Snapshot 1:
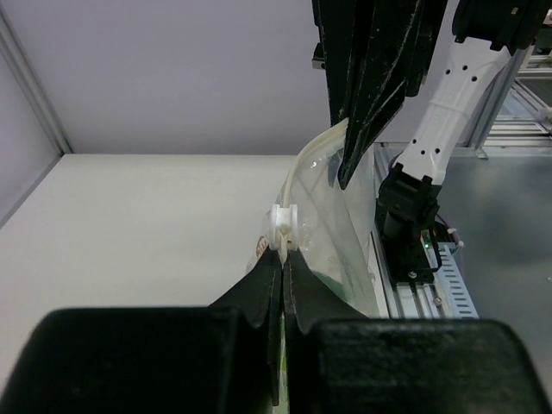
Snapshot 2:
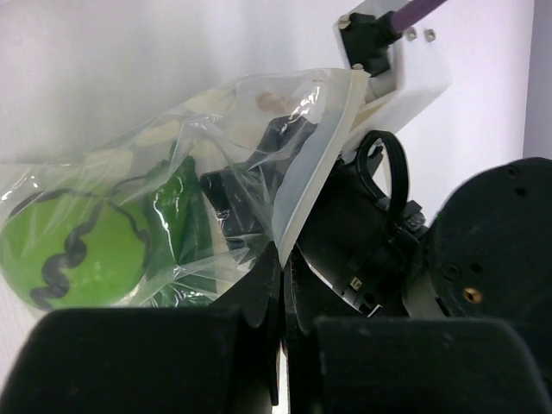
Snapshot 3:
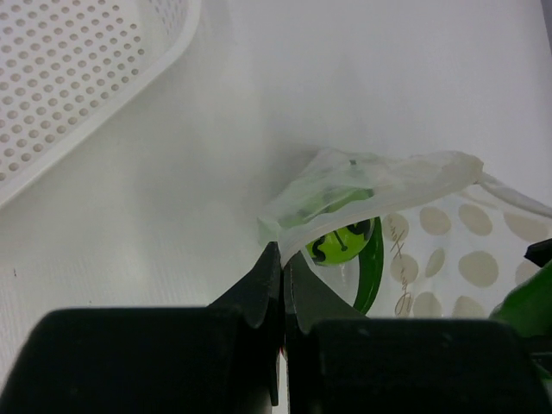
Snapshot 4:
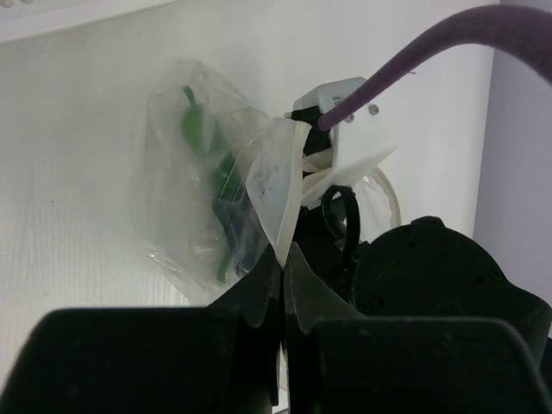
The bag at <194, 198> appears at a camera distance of 31 cm.
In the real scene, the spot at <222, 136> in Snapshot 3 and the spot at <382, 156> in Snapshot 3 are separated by 19 cm, point to point.
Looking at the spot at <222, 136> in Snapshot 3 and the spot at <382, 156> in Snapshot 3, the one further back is the spot at <382, 156> in Snapshot 3.
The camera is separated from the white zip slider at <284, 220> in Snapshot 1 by 14 cm.
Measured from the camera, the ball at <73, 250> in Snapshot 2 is 23 cm away.
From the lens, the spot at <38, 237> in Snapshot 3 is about 28 cm away.
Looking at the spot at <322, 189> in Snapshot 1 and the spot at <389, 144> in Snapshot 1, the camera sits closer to the spot at <322, 189> in Snapshot 1.
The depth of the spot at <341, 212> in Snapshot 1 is 22 cm.
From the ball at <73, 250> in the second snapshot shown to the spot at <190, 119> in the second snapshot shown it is 13 cm.
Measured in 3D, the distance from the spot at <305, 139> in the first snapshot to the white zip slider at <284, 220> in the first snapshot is 71 cm.
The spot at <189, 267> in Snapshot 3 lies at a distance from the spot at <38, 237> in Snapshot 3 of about 13 cm.
